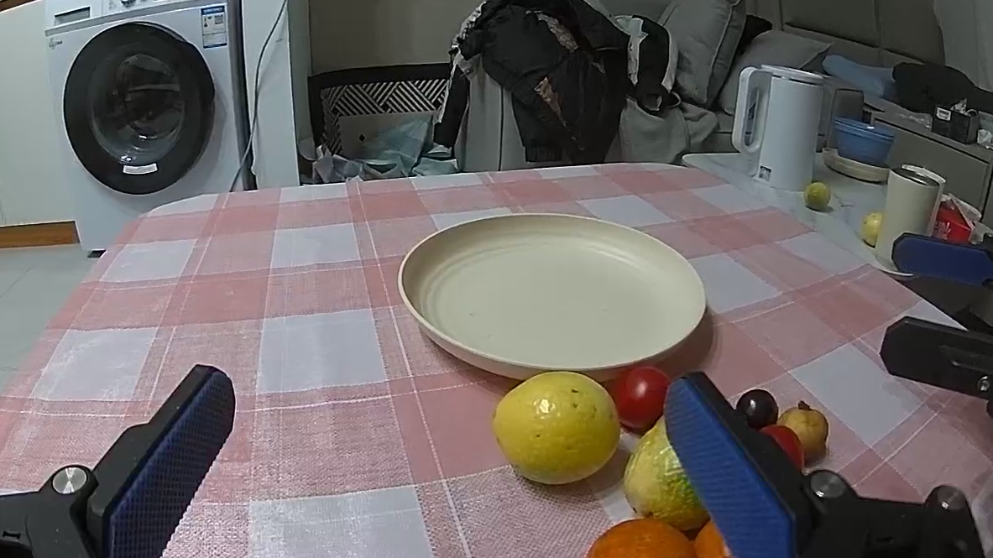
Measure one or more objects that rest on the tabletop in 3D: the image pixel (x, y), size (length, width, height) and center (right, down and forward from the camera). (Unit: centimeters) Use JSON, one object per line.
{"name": "yellow-green fruit", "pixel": [556, 427], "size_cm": [4.8, 2.9, 4.7], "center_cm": [2.4, 6.9, 20.4]}

